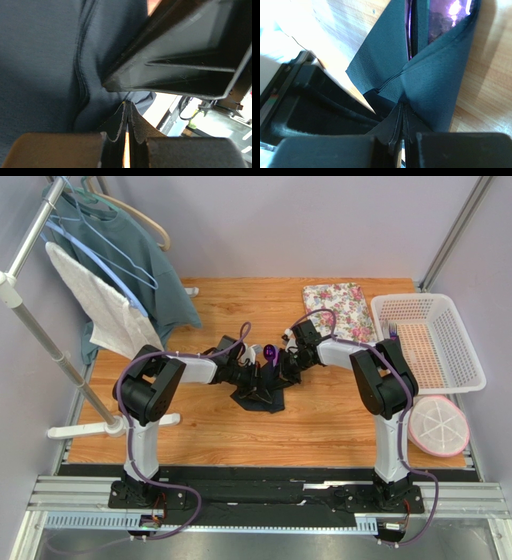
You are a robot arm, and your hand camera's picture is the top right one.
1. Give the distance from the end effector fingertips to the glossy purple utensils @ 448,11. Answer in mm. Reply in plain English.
The fingertips are 98 millimeters from the glossy purple utensils @ 448,11.
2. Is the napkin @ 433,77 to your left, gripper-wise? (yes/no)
no
